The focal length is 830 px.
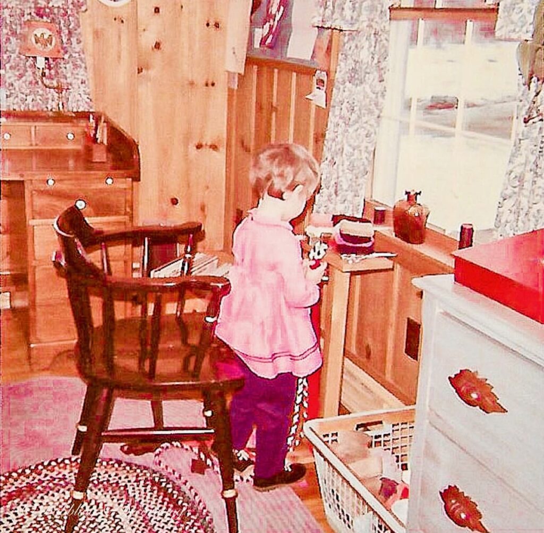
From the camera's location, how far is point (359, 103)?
2932mm

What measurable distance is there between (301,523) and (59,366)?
1479mm

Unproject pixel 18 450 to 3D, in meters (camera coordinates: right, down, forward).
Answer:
(-0.88, 0.64, 2.89)

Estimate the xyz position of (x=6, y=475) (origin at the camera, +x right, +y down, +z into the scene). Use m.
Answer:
(-0.87, 0.68, 2.71)

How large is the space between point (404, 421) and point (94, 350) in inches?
38.9

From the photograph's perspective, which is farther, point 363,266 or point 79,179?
point 79,179

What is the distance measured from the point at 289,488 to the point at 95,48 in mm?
2384

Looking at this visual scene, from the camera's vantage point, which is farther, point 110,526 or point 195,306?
point 195,306

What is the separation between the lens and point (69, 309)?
3531mm

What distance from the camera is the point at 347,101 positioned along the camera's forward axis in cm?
296

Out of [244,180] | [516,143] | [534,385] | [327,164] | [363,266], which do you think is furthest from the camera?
[244,180]

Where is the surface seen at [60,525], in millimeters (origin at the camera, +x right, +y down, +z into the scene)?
(-631, 772, 2469)

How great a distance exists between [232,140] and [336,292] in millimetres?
1858

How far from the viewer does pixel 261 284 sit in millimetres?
2496

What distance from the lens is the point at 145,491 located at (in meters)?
2.65

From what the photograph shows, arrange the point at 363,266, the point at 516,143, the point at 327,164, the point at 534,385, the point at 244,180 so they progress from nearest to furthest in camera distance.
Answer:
the point at 534,385 < the point at 516,143 < the point at 363,266 < the point at 327,164 < the point at 244,180

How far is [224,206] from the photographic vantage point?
4.46 metres

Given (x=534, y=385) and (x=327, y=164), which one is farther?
(x=327, y=164)

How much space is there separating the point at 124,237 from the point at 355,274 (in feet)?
3.18

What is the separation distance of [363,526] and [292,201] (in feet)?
3.14

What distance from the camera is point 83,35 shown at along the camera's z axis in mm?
3977

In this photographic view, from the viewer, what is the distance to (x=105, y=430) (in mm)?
2502

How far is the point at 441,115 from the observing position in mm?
2936
